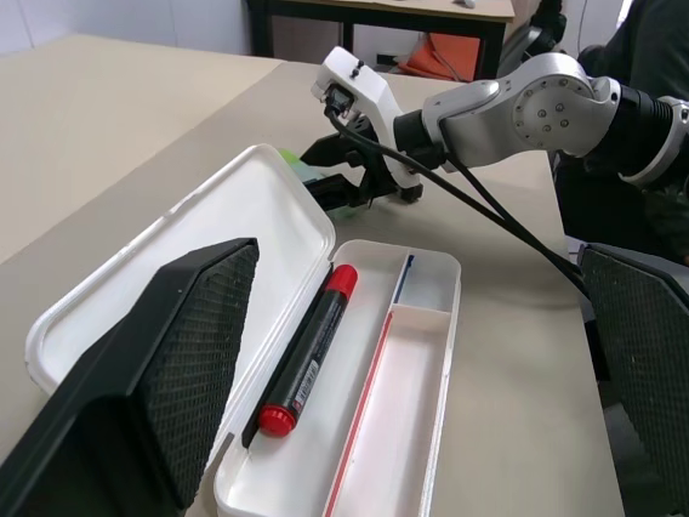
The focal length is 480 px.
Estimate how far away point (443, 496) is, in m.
0.21
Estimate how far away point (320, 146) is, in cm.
39.5
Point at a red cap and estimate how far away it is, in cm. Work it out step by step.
Location: (275, 420)
Edges: (258, 421), (295, 421)
Span in pixels = 295 - 258 = 37 px
True span: about 1.7 cm
Depth = focal length * true span / span in pixels = 480 * 1.7 / 37 = 22.1 cm
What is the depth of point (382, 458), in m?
0.22
